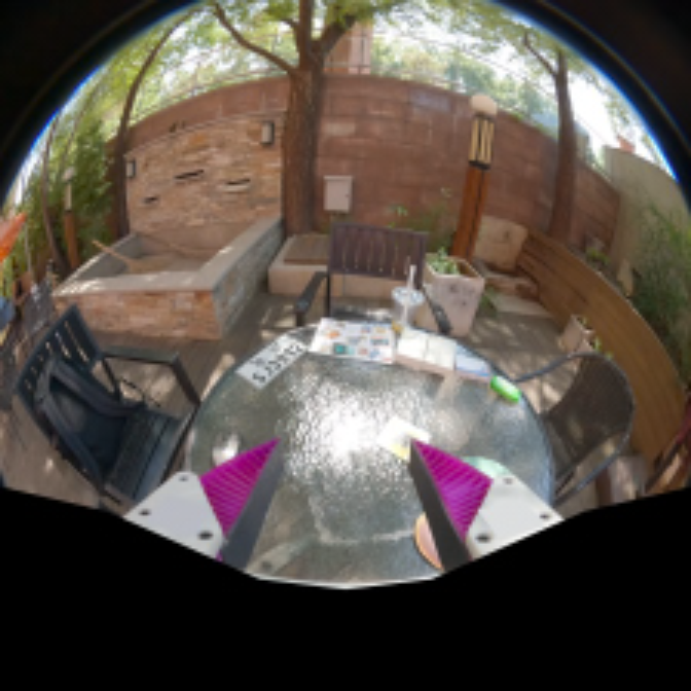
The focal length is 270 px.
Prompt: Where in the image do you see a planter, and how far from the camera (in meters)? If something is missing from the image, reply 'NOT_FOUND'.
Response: <455, 288>, 1.78 m

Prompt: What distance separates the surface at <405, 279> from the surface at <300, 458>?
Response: 1.12 m.

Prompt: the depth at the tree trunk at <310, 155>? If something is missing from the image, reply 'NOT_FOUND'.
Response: 2.60 m.

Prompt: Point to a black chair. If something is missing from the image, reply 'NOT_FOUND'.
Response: <158, 451>

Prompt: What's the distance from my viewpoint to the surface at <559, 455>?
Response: 0.79 m.

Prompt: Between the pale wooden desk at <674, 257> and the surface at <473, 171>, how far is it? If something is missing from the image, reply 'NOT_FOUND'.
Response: NOT_FOUND

